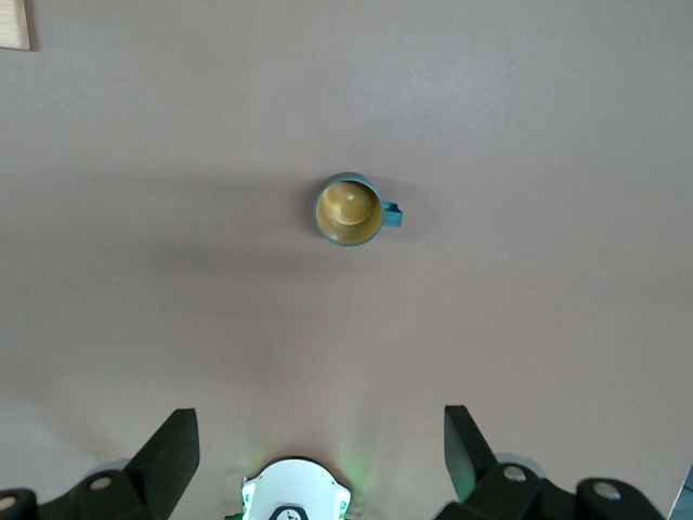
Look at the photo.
**What distance separates pixel [578, 265] from the camera? Answer in a sentence.**
The depth at pixel [578, 265] is 60.3 centimetres.

**Distance of pixel [483, 442] from the lens? Answer in a sentence.**
The estimated depth of pixel [483, 442] from the camera is 12.3 centimetres.

**Point to the cup. If something is missing from the image, reply unknown.**
[350, 211]

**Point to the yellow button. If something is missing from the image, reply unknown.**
unknown

